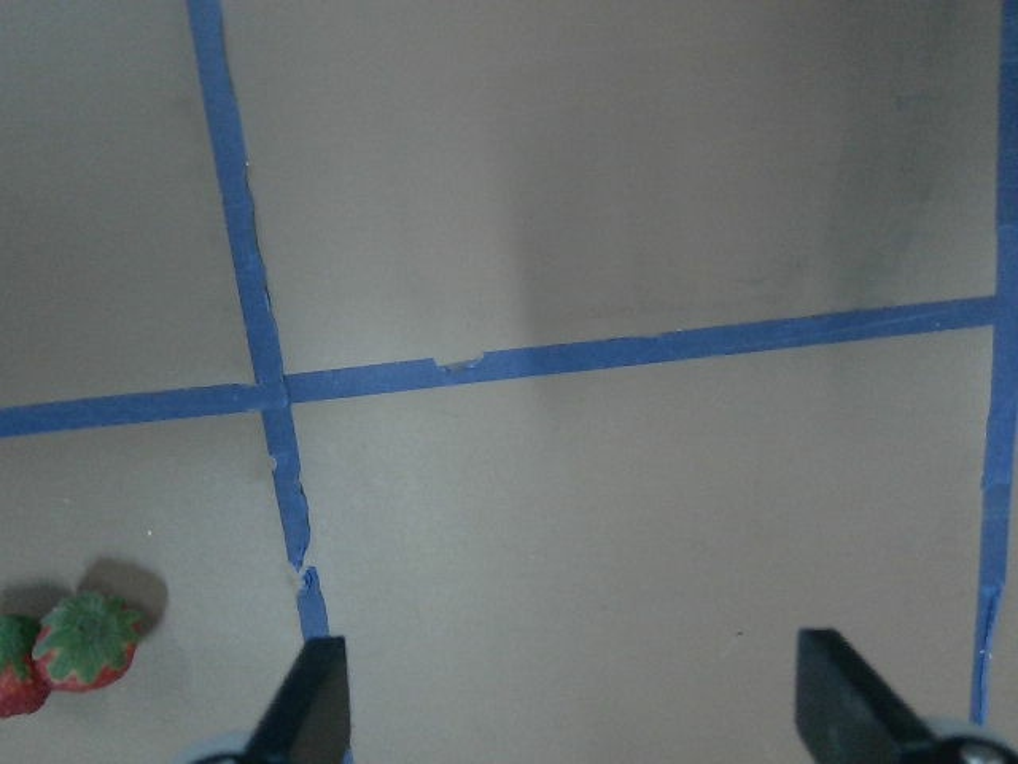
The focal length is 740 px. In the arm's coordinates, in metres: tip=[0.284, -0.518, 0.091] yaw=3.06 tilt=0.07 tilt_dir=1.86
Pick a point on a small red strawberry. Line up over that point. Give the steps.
Small red strawberry: at (83, 651)
Where the gripper would land: (542, 506)
Gap right in the image ~ -0.149 m
Gap up in the image ~ -0.036 m
Image right, in the arm's axes = (cos(yaw), sin(yaw)) = (cos(3.06), sin(3.06)) = (-0.997, 0.082)
Image up, in the arm's axes = (-sin(yaw), cos(yaw)) = (-0.082, -0.997)
Move = gap right * image right + gap up * image up = -0.149 * (-0.997, 0.082) + (-0.036) * (-0.082, -0.997) = (0.152, 0.024) m
New position = tip + move = (0.284, -0.518) + (0.152, 0.024) = (0.436, -0.494) m
Distance to move = sqrt(0.152**2 + 0.024**2) = 0.154 m
Already lined up (within 0.02 m)? 0.154 >= 0.02, so no
